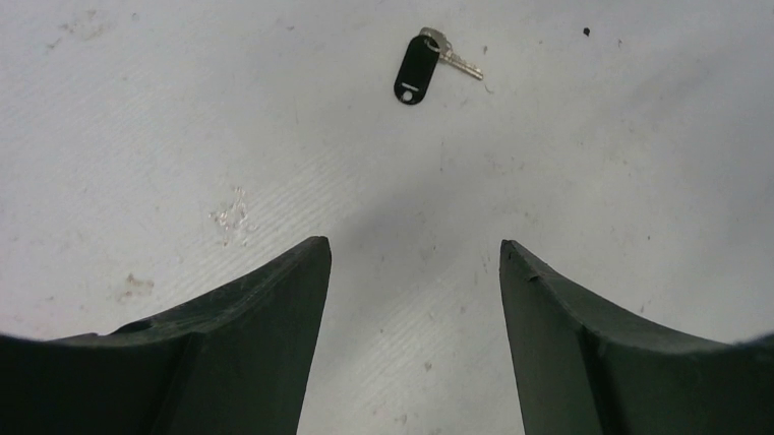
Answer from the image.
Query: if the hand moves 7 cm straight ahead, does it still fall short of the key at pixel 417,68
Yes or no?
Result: yes
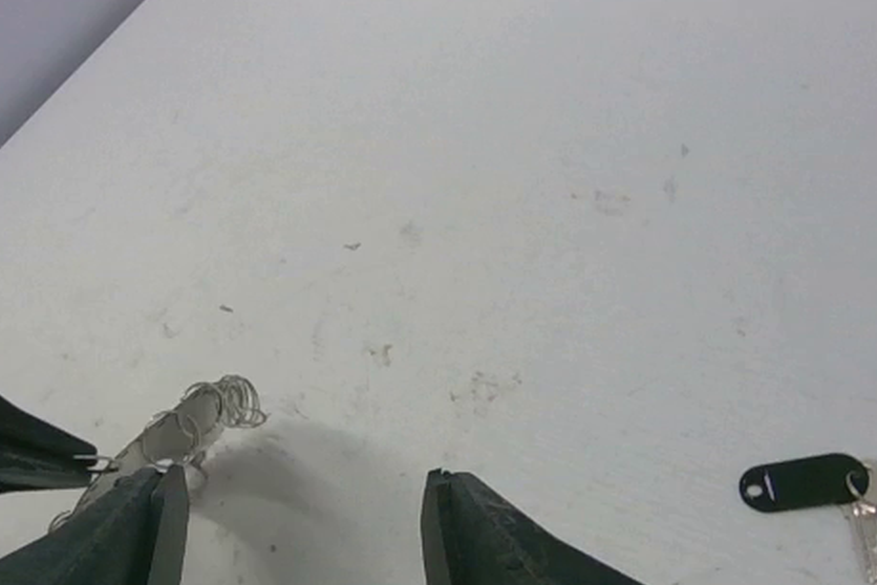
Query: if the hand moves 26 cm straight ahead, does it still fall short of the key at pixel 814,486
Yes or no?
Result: no
